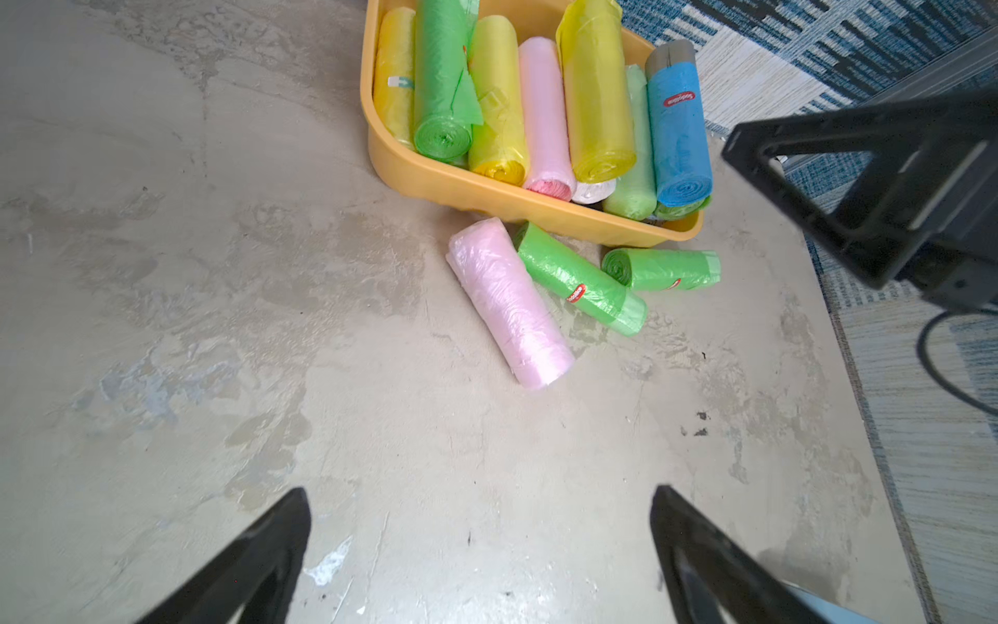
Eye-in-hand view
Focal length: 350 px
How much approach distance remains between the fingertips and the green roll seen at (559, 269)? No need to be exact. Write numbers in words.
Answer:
Twenty-three centimetres.
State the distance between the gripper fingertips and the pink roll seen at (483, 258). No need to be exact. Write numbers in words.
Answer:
Twenty centimetres.
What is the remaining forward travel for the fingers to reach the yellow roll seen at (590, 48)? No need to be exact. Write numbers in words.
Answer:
Twenty-seven centimetres.
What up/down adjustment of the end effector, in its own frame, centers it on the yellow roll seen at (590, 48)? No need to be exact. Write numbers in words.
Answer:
Up thirteen centimetres.
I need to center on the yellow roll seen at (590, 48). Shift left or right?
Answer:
Right.
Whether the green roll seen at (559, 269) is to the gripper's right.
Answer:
Yes.
